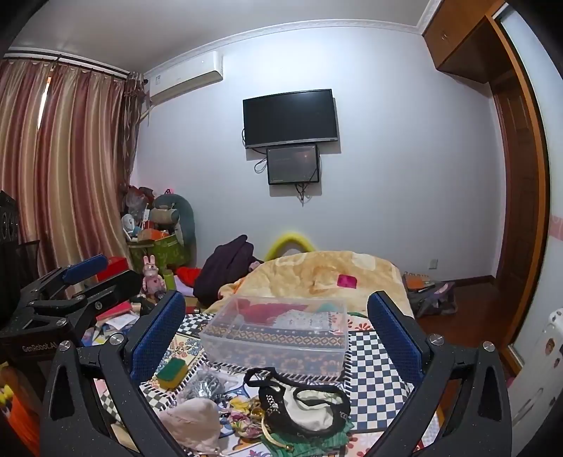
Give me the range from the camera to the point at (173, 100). I'd estimate 1.751 m.
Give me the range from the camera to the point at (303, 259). I'd estimate 1.009 m.
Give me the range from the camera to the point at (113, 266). I'd estimate 1.012 m.
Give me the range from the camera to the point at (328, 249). I'd estimate 1.736 m.
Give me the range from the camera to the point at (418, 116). I'd estimate 1.306 m.
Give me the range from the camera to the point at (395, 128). I'd estimate 1.388 m.
